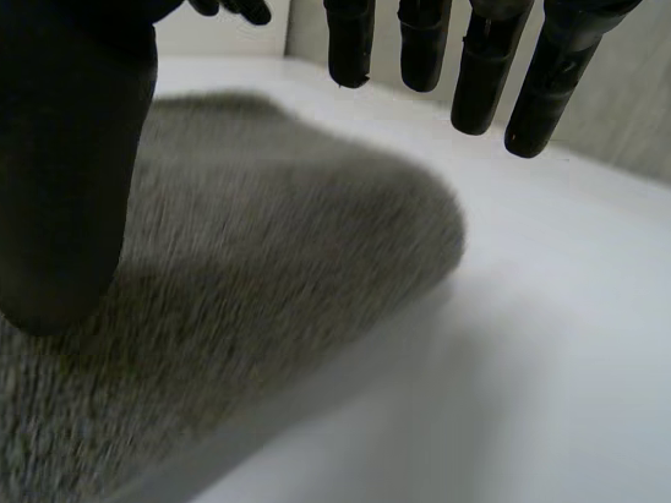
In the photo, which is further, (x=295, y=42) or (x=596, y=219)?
(x=295, y=42)

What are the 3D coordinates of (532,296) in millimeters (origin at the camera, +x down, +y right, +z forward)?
(28, 120, 296)

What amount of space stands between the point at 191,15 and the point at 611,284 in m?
0.639

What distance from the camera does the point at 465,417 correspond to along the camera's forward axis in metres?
0.203

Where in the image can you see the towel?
(261, 269)

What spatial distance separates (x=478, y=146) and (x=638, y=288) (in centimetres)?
26.8

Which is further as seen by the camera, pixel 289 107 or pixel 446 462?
pixel 289 107

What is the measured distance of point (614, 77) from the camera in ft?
1.778

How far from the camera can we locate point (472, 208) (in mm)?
398

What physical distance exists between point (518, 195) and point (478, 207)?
6.5cm

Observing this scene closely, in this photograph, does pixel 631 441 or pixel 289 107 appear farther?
pixel 289 107

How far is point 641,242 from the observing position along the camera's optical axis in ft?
1.296

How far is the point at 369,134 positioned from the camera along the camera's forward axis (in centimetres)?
53.1

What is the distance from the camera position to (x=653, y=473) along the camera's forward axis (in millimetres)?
197

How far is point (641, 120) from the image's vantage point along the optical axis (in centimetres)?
53.5

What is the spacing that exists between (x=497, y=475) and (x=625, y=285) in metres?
0.208

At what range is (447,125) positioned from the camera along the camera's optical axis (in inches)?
24.08

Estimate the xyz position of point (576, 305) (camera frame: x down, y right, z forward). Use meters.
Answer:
(0.033, 0.148, 0.296)
